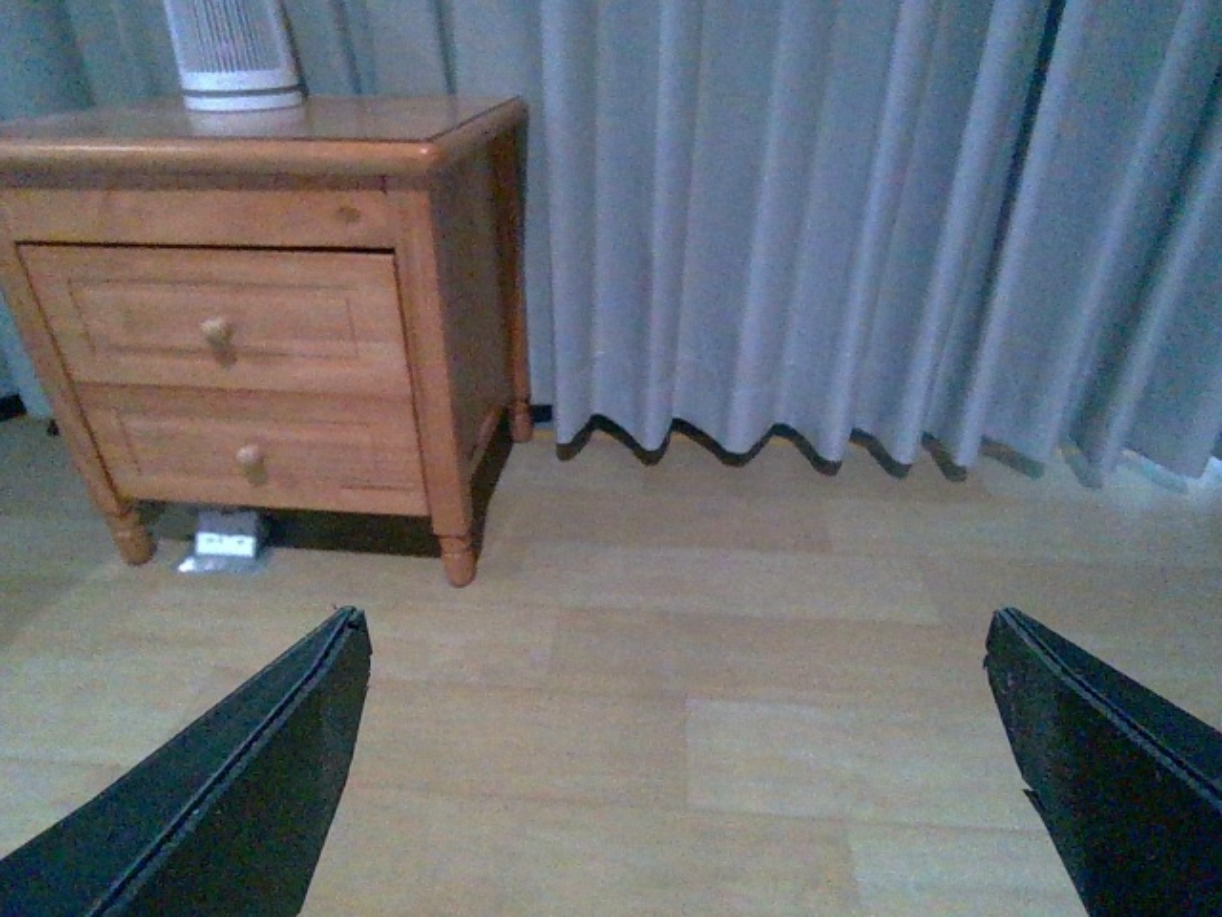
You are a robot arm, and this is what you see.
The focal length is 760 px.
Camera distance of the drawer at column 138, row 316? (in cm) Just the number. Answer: 74
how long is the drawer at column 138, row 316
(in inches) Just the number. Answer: 14
